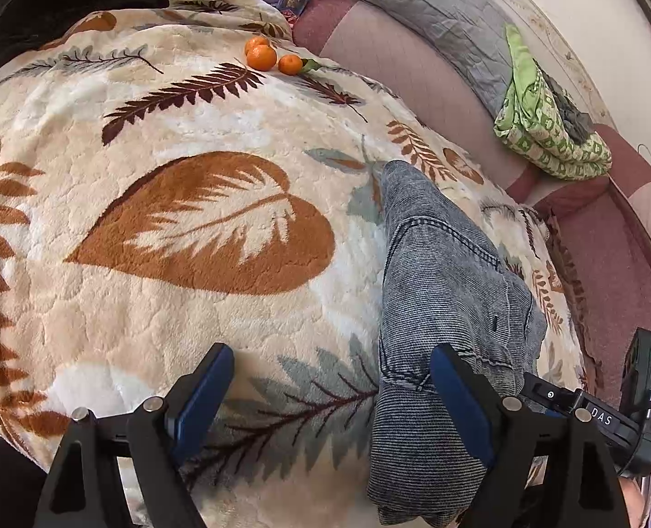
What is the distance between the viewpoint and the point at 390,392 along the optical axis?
0.121m

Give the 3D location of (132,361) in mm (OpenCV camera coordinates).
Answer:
(-81, 40, 92)

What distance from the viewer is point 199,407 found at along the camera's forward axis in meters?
0.074

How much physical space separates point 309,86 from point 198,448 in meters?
0.402

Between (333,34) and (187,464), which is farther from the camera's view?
(333,34)

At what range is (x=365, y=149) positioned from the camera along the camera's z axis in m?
0.302

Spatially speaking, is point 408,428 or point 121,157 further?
point 121,157

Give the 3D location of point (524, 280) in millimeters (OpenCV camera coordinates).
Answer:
(322, 24, 371)

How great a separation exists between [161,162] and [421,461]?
215 mm

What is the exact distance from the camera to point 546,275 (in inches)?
19.11

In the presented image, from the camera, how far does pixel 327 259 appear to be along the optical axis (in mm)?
180

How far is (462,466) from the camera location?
3.27 inches

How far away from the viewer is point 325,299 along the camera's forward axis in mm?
162

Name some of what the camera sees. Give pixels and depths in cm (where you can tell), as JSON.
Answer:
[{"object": "grey quilt", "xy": [423, 7]}, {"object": "pants", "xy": [446, 286], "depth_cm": 14.4}, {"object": "green patterned cloth", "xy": [547, 117], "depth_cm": 43.1}, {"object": "pink sofa", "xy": [606, 254]}]

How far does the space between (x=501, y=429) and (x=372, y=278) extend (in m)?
0.141

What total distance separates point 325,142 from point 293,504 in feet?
0.950

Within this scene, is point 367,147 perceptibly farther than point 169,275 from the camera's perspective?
Yes

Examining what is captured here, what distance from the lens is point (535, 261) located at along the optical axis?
0.482m
